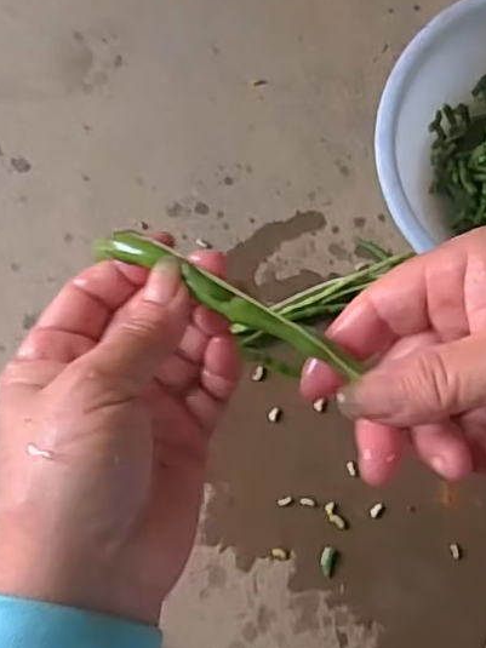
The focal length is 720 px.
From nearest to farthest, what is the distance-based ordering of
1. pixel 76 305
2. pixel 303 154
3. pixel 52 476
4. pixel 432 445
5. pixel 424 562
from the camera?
1. pixel 52 476
2. pixel 432 445
3. pixel 76 305
4. pixel 424 562
5. pixel 303 154

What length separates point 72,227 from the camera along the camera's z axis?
0.77 m

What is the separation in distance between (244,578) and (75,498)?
49.5 cm

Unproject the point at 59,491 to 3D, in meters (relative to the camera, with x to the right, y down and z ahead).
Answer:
(-0.051, 0.047, 0.207)

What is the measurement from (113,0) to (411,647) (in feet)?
2.44

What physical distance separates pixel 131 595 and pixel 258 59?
27.32 inches

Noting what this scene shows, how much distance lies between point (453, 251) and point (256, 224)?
52.4 centimetres

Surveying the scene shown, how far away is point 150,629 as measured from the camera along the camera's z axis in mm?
228

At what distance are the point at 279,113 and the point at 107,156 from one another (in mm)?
191

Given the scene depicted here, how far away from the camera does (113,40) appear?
0.82m

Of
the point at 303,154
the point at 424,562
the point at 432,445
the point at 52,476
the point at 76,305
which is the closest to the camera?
the point at 52,476

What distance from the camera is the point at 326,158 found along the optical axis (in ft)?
2.52

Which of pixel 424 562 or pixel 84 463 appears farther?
pixel 424 562

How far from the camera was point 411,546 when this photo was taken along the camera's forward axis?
66.1cm

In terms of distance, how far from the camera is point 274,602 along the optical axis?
2.152ft

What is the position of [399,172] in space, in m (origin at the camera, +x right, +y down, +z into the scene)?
(0.143, -0.139, 0.655)

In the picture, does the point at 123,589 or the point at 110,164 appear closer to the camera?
the point at 123,589

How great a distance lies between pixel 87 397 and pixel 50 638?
0.214ft

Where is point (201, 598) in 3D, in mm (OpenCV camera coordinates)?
(-37, 248, 660)

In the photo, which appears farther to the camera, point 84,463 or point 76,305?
point 76,305

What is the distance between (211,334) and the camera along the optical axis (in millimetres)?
269

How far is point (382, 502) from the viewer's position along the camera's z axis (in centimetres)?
67.0

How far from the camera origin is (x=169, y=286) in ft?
0.81
